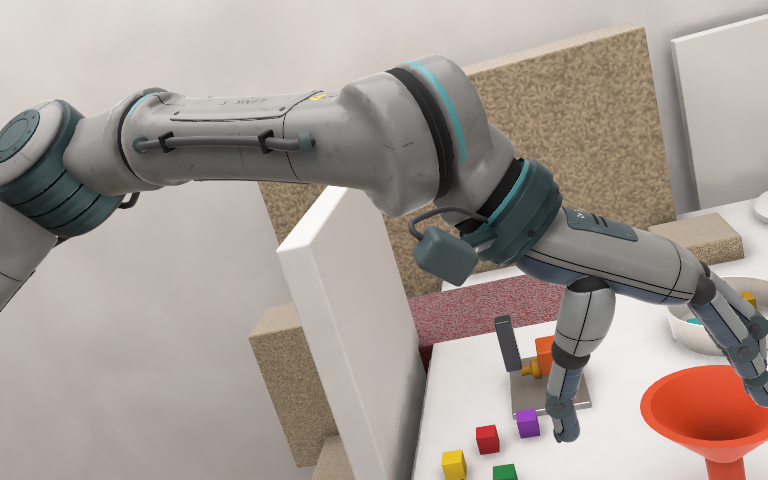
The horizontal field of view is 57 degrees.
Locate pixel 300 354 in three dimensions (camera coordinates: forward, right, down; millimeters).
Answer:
(1306, -156, 213)

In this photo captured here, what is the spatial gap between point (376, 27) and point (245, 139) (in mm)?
1139

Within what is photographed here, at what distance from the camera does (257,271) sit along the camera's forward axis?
5.661 feet

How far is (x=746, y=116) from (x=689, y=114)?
10.8cm

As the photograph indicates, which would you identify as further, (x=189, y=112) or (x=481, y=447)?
(x=481, y=447)

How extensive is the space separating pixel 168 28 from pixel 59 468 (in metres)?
1.309

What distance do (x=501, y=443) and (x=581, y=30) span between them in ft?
3.052

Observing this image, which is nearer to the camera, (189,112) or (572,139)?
(189,112)

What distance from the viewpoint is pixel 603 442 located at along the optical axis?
805mm

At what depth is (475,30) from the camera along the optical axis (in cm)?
146.6

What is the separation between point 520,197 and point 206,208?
140.6cm

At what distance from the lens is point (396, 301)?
1.082 metres

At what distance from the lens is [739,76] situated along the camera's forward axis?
53.58 inches

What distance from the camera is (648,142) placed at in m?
1.261

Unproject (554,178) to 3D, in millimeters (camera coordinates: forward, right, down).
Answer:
(1306, 318, -115)

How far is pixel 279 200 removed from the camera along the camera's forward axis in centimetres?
139.6

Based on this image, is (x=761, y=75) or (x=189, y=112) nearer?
(x=189, y=112)

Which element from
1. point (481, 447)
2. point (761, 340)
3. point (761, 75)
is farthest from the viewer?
point (761, 75)

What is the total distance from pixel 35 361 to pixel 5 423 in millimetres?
248

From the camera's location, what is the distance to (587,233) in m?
0.385

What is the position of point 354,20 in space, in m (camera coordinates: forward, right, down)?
(1.492, -0.063, -0.467)

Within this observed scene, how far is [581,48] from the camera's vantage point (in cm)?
122.3

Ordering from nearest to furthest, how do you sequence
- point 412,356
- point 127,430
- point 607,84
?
point 412,356, point 607,84, point 127,430
